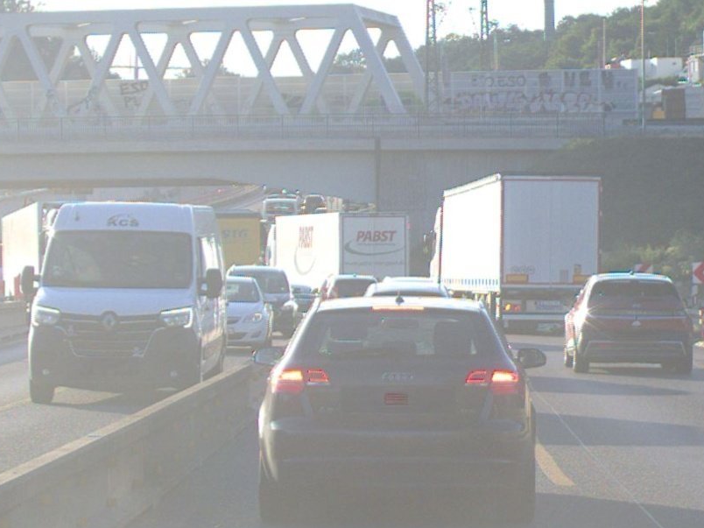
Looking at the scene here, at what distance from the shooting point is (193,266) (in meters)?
38.4

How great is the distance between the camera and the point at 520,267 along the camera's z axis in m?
73.7

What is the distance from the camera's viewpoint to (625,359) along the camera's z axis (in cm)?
4711

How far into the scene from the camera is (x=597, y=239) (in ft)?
243

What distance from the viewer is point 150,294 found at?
36.5 m
